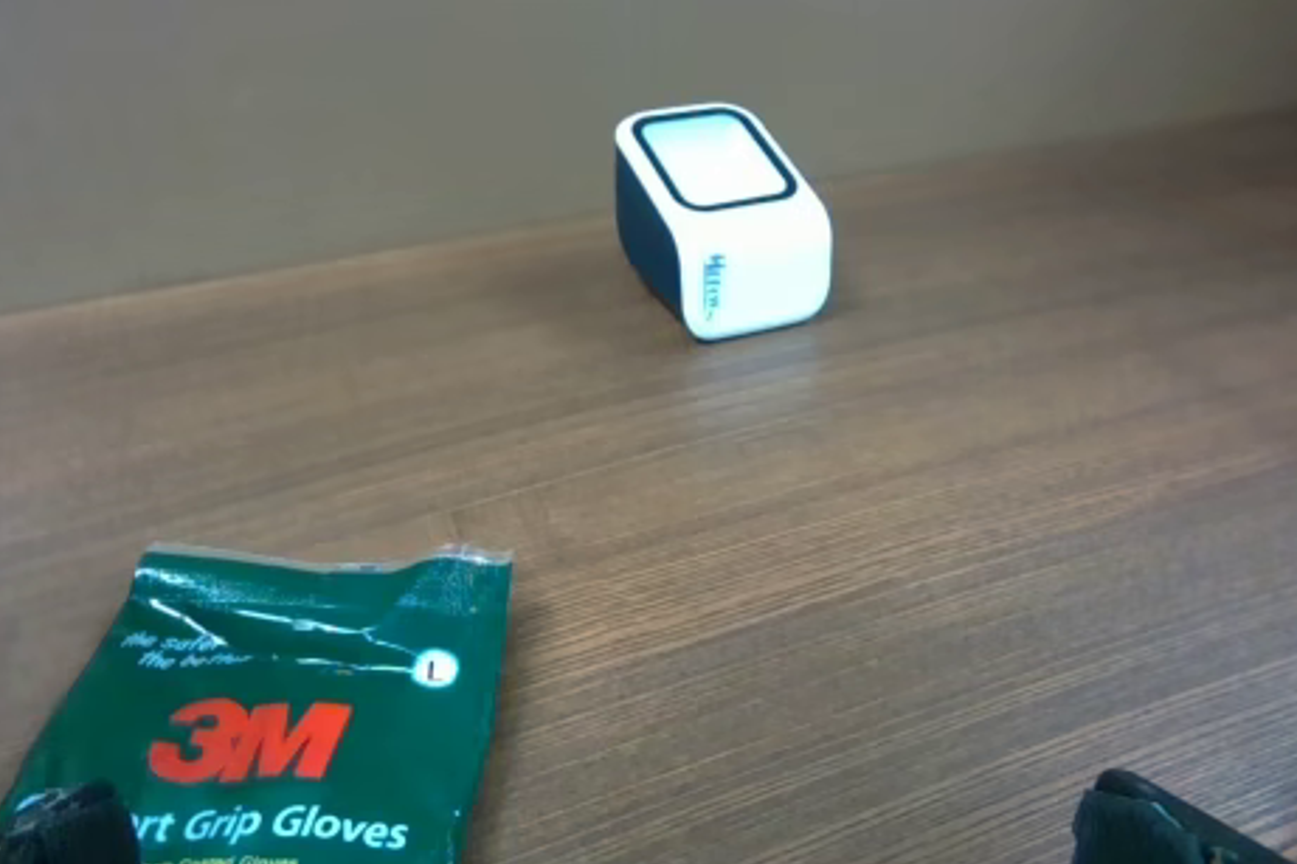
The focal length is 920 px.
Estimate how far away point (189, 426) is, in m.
0.432
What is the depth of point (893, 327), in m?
0.494
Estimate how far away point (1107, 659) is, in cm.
30.9
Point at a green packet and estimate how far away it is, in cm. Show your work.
Position in the image: (279, 702)
Endpoints: (18, 778), (476, 778)
Span in the image = 476 − 18 = 458 px
Physical span ≈ 13.5 cm
Distance = focal length × physical span ÷ span in the image = 920 × 13.5 ÷ 458 = 27.1 cm
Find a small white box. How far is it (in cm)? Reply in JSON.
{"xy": [724, 220], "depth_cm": 46.1}
